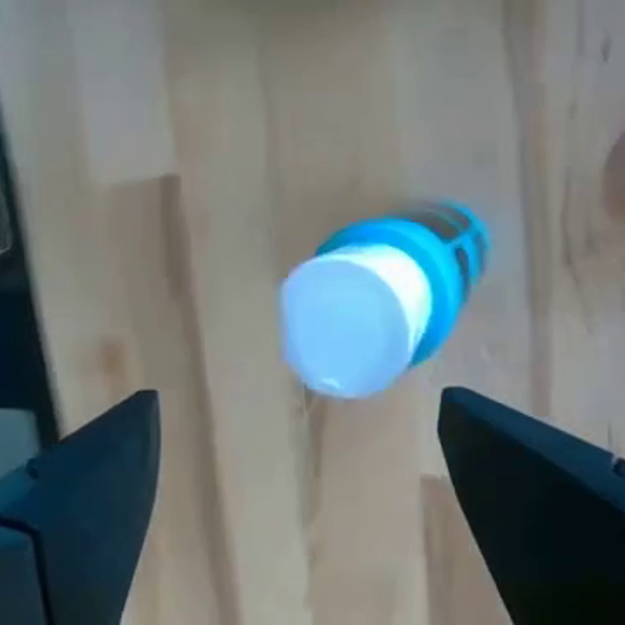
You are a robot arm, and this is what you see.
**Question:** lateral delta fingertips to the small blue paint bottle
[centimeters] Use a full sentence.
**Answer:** Measured left/right from the fingertips, the small blue paint bottle sits 1.0 cm to the right.

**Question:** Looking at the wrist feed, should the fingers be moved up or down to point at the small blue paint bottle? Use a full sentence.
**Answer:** Per the wrist feed, pointing the jaws at the small blue paint bottle needs a move up.

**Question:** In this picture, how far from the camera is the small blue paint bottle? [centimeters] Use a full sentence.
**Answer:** From the viewpoint of this photo, the small blue paint bottle is 9.6 cm away.

